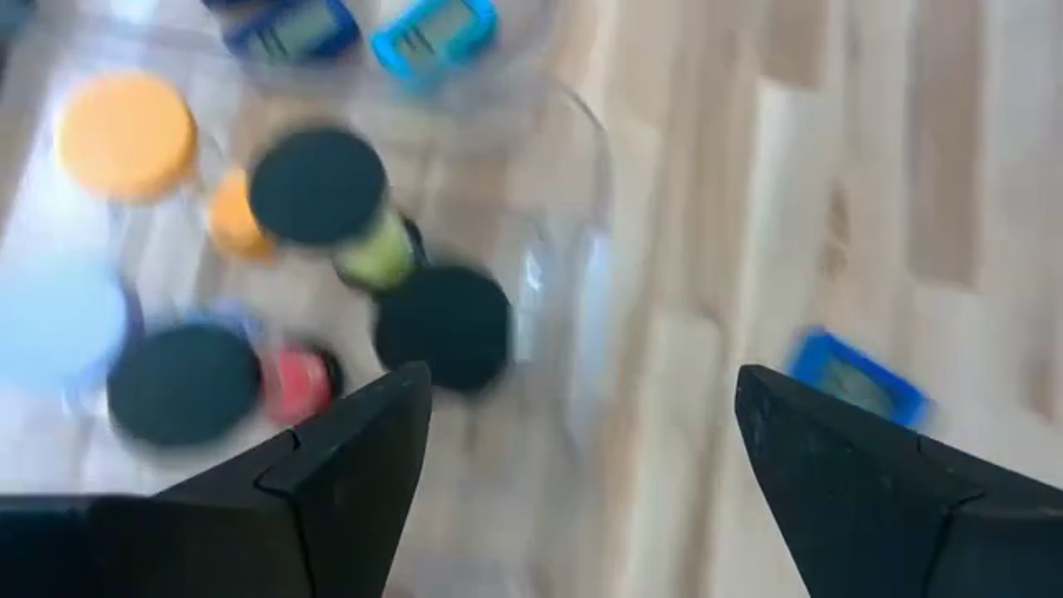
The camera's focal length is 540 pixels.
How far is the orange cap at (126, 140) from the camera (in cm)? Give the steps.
Physical span: about 4.6 cm
Endpoints: (126, 72), (126, 203)
Apparent span = 203 - 72 = 131 px
Distance = focal length * physical span / apparent span = 540 * 4.6 / 131 = 19.0 cm
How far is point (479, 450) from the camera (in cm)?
26.8
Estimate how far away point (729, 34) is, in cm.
31.2
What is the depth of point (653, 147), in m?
0.299
